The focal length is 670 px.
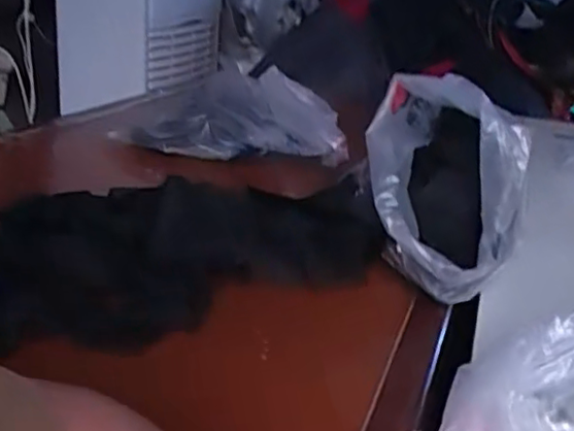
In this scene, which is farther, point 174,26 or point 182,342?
point 174,26

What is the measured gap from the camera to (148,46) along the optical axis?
251.1 centimetres

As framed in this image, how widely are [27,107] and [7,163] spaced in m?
1.34

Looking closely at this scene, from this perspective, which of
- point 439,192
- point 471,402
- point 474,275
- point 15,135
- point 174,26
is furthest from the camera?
point 174,26

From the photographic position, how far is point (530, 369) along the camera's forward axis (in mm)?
459

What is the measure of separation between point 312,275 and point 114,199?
0.21 metres

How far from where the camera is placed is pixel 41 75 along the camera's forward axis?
7.321 feet

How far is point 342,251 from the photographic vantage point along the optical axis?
720 millimetres

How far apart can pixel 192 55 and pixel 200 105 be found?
1375 millimetres

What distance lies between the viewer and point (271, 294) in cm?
63.4

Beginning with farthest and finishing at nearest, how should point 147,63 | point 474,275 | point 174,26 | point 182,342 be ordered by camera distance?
1. point 147,63
2. point 174,26
3. point 474,275
4. point 182,342

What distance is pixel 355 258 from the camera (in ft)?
2.36

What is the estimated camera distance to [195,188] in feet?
2.18

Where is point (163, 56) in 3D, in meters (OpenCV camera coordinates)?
(-0.448, -0.577, 2.416)

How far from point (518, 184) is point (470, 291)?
0.11 metres

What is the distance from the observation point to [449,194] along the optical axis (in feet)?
2.34

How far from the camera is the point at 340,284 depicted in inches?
27.03

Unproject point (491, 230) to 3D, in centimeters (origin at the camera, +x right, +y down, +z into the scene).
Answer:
(19.9, 1.5, 66.1)

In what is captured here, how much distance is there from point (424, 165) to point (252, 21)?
2.21 metres

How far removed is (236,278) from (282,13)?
7.430ft

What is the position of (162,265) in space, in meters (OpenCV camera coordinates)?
(-0.114, 0.046, 0.610)

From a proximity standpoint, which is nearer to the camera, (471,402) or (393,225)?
(471,402)

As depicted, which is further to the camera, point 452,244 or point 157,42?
point 157,42
